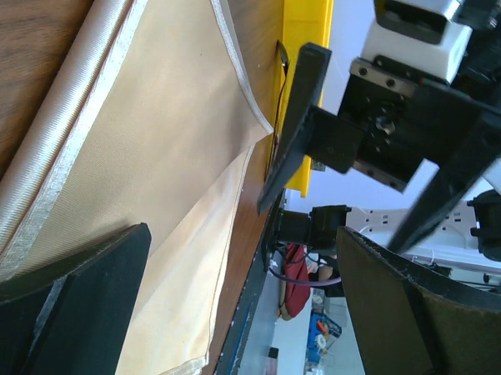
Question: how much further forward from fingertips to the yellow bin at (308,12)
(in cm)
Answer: 40.8

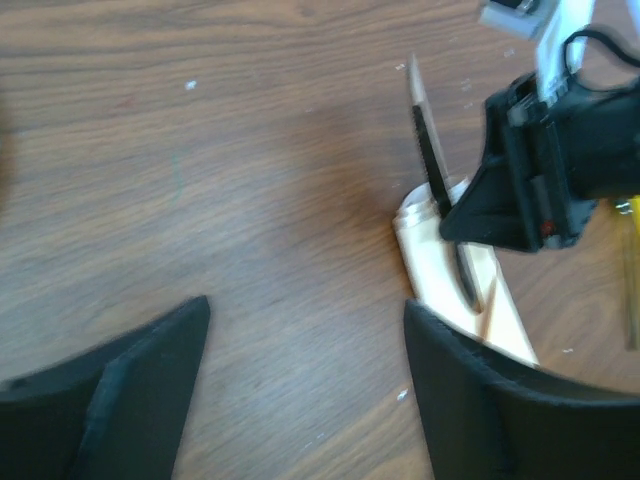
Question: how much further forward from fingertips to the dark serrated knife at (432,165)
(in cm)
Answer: 15.7

